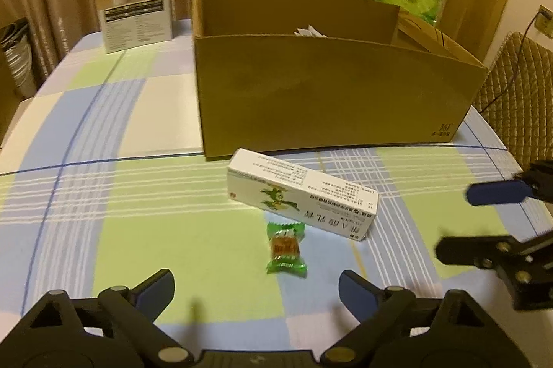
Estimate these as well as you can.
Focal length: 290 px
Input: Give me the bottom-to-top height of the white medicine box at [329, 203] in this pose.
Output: around 3.7 cm
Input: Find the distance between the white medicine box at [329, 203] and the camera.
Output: around 21.7 cm
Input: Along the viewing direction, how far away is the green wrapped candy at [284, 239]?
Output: around 21.8 cm
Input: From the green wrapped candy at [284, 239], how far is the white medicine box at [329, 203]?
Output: around 4.5 cm
